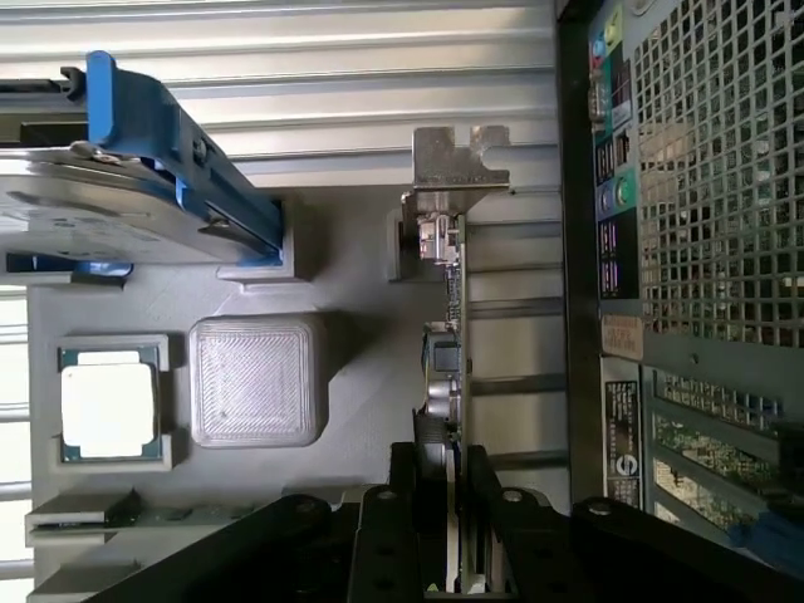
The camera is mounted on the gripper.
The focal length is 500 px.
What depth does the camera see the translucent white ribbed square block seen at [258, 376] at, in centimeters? About 10.6 centimeters.
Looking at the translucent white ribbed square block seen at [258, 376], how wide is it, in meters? About 0.029 meters.
